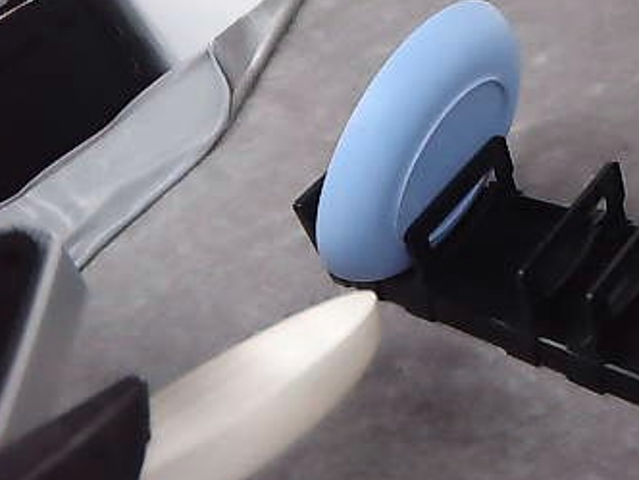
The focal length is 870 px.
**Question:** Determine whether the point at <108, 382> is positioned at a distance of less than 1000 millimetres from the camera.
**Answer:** yes

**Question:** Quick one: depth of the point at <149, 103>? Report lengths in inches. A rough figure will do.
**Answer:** Roughly 38 inches.

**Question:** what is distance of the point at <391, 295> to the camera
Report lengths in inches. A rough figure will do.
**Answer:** Estimated at 23 inches.

